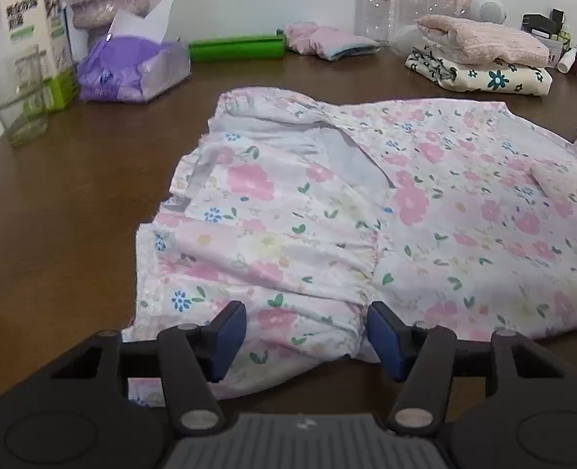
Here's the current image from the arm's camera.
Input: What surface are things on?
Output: They are on a dark brown table.
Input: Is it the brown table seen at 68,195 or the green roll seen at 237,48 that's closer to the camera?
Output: the brown table
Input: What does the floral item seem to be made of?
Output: Fabric
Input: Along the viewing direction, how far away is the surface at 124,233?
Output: about 225 mm
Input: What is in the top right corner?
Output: It is a stack of folded cloths.
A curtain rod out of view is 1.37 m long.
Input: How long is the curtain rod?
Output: 1.37 m
